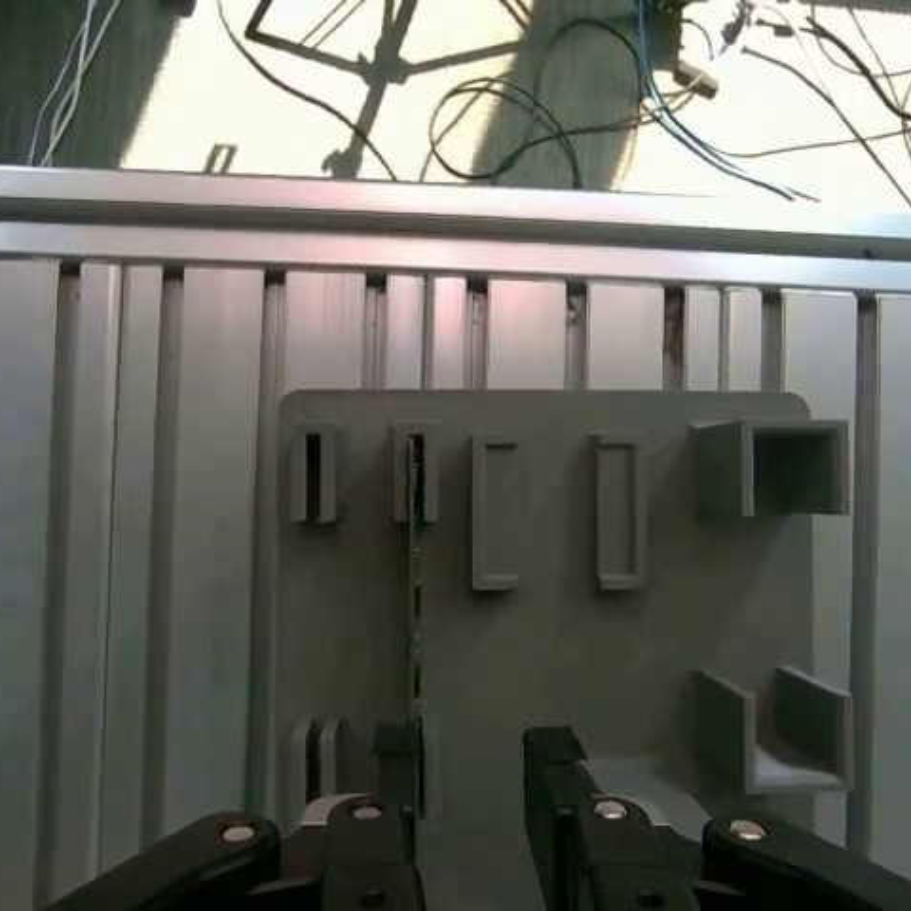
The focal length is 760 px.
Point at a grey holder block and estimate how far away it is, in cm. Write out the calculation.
Pixel: (799, 750)
Endpoints: (693, 731), (851, 731)
Size in the image = 851 - 693 = 158 px
Real size ≈ 5.4 cm
Depth = focal length × real size / size in the image = 760 × 5.4 / 158 = 26.0 cm
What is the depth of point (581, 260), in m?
0.299
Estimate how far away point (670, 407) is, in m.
0.290
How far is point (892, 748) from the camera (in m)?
0.296
